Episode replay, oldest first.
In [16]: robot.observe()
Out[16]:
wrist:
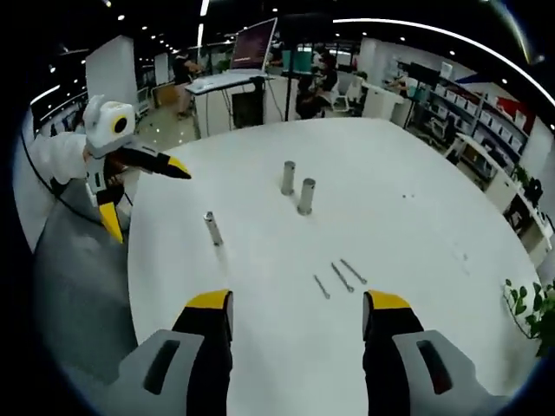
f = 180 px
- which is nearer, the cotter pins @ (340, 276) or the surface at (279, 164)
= cotter pins @ (340, 276)
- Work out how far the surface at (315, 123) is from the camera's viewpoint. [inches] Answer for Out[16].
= 25.3
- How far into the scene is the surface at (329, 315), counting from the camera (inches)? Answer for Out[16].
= 8.0
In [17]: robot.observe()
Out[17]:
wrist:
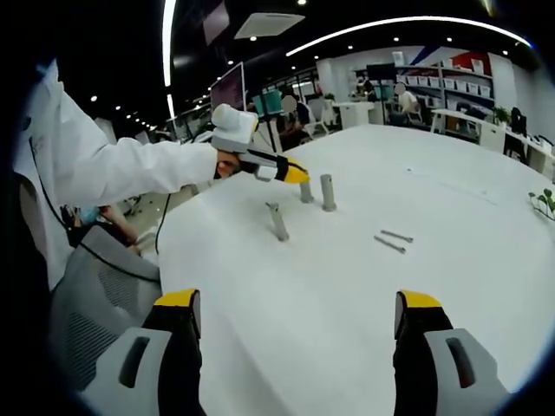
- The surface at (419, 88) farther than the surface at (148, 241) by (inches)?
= 94.5
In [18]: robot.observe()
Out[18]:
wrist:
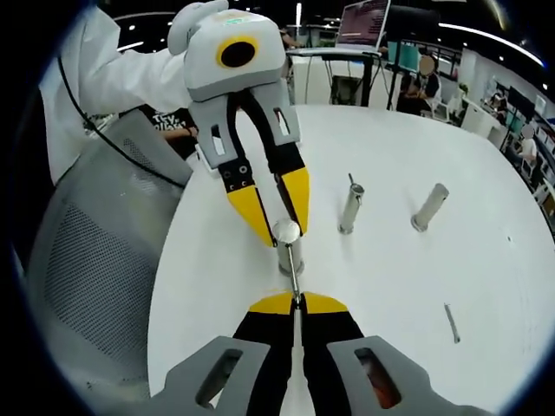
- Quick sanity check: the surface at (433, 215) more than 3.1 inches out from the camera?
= Yes
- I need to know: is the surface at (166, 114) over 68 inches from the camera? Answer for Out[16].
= Yes
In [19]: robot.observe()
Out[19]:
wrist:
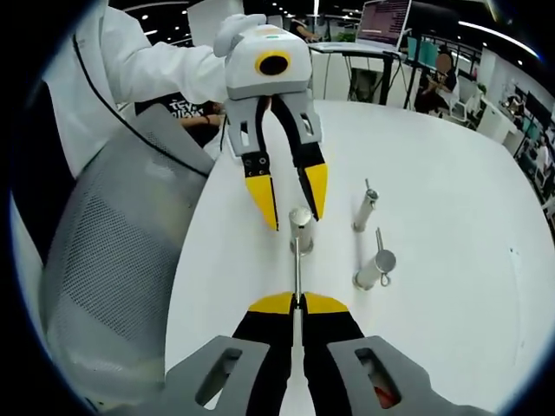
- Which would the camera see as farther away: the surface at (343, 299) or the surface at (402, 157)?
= surface at (402, 157)
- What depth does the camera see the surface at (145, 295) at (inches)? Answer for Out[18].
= 7.1
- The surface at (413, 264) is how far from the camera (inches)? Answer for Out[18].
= 6.5
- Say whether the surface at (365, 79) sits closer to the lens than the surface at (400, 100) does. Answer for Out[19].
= No
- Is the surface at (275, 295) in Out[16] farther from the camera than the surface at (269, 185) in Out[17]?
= No
